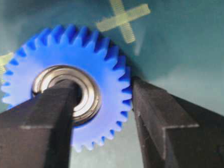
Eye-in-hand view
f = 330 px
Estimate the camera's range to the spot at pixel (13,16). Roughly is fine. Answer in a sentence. Measured from the camera, the spot at pixel (13,16) is 16 centimetres away.
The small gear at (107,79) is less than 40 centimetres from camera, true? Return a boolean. True
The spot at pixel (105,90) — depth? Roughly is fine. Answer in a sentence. The camera is separated from the spot at pixel (105,90) by 17 centimetres.
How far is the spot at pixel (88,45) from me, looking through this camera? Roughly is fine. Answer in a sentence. The spot at pixel (88,45) lies at roughly 16 centimetres from the camera.
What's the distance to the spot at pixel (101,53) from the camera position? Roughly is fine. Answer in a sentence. The spot at pixel (101,53) has a depth from the camera of 16 centimetres.
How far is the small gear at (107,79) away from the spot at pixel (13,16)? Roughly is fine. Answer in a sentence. The spot at pixel (13,16) lies at a distance from the small gear at (107,79) of about 6 centimetres.
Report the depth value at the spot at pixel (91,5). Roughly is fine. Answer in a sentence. The image puts the spot at pixel (91,5) at a depth of 16 centimetres.
